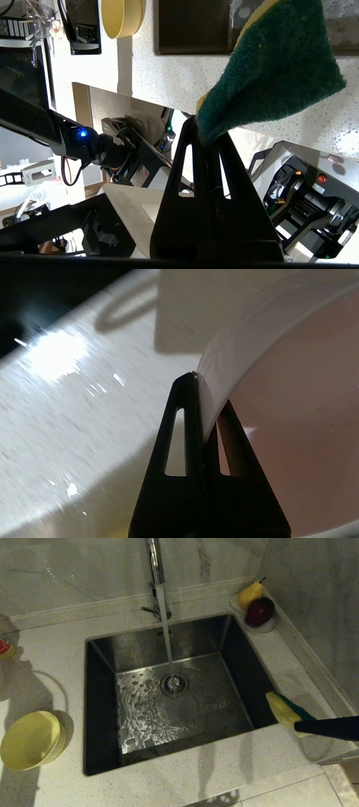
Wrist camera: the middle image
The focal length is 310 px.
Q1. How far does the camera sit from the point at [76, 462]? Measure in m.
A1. Estimated at 0.243 m.

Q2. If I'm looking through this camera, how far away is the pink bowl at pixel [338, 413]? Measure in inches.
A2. It's roughly 7.0 in from the lens.

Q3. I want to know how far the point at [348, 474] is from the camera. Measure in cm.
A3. Roughly 17.2 cm.

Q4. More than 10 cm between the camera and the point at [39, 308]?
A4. Yes

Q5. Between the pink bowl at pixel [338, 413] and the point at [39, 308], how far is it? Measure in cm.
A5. About 19.3 cm apart.

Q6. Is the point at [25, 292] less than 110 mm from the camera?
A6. No

